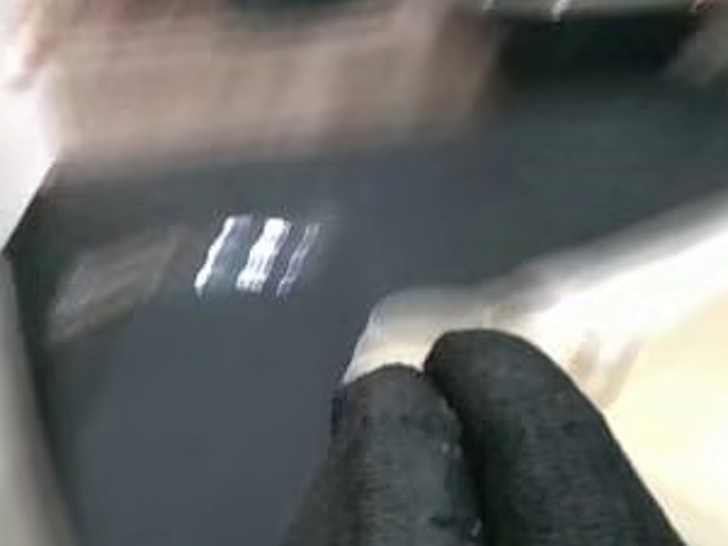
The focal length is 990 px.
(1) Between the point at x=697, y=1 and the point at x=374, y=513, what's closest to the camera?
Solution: The point at x=374, y=513
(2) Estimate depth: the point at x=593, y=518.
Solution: Approx. 6.4 centimeters
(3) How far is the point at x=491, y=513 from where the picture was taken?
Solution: Approx. 6.8 centimeters
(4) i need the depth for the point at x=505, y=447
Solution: Approx. 7.1 centimeters
